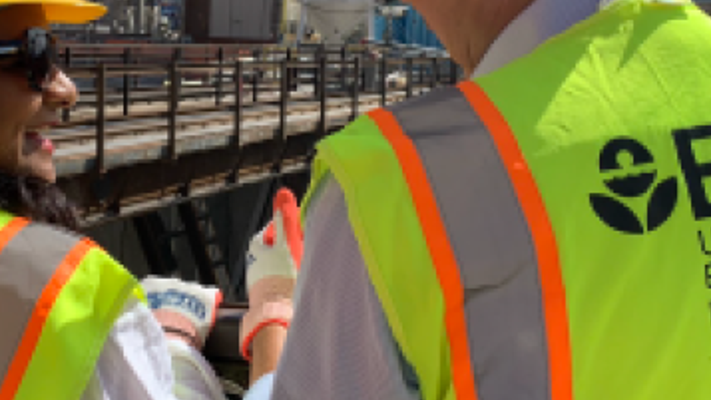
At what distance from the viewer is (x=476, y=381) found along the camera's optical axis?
49.8 inches

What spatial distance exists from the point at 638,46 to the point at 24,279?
1003 mm

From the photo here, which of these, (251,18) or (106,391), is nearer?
(106,391)

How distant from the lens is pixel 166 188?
10.9 meters

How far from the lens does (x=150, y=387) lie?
149 centimetres

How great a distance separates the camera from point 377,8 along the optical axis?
90.1 ft

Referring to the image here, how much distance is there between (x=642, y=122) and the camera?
4.39 ft

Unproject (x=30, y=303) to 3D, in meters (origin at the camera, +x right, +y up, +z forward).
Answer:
(-0.50, -0.16, 1.38)

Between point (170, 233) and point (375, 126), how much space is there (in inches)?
411

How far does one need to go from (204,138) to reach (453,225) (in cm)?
1051

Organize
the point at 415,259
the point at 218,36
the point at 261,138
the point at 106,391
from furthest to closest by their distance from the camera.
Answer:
the point at 218,36 → the point at 261,138 → the point at 106,391 → the point at 415,259

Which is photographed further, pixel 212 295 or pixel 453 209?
pixel 212 295

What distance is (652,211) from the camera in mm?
1313

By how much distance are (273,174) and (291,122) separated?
1.14 m

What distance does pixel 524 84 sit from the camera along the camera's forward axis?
134cm

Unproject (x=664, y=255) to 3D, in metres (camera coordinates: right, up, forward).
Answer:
(0.42, -0.08, 1.32)

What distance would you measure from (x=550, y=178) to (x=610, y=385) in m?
0.29

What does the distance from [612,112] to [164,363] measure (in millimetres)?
861

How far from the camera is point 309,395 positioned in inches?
52.8

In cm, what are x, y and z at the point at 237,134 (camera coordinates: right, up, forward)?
(-158, 88, 1216)

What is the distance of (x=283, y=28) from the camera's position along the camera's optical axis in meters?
35.3

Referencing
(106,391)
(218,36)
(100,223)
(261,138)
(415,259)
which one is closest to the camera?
(415,259)
